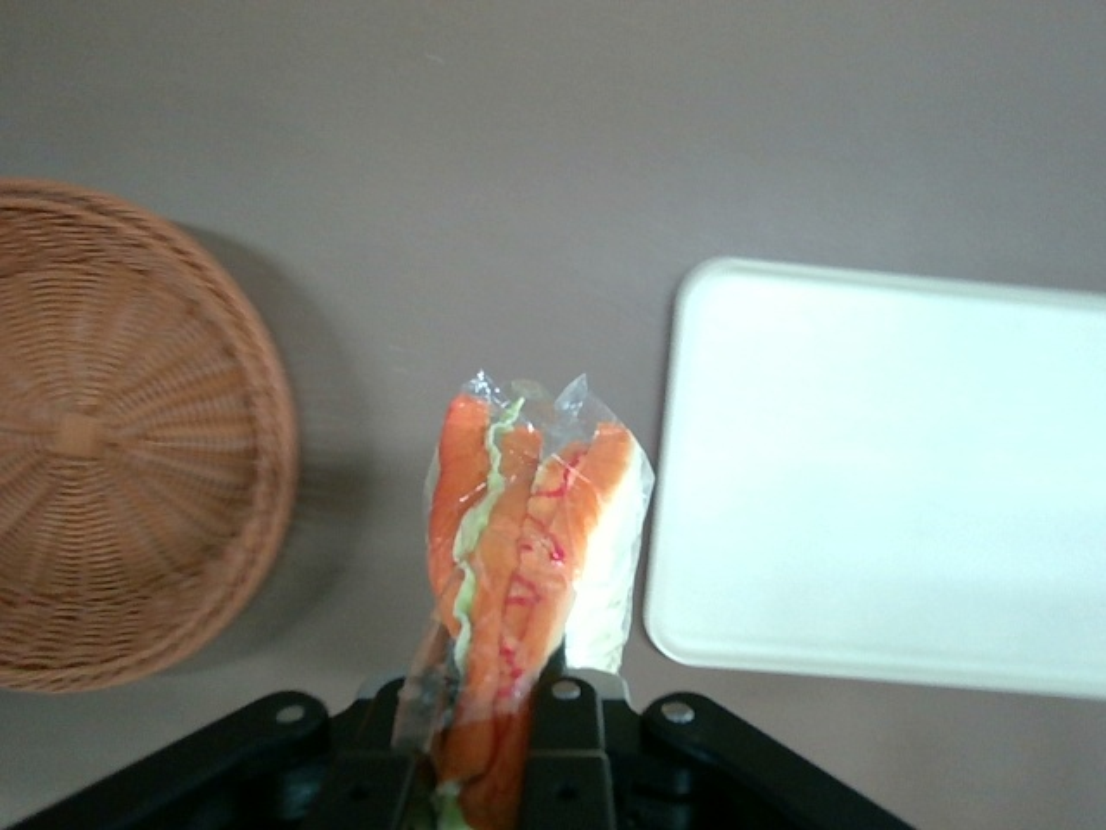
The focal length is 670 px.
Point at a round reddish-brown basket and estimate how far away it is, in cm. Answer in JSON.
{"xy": [147, 415], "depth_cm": 41.5}
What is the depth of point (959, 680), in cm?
46.0
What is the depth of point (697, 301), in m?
0.43
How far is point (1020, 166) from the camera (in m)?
0.43
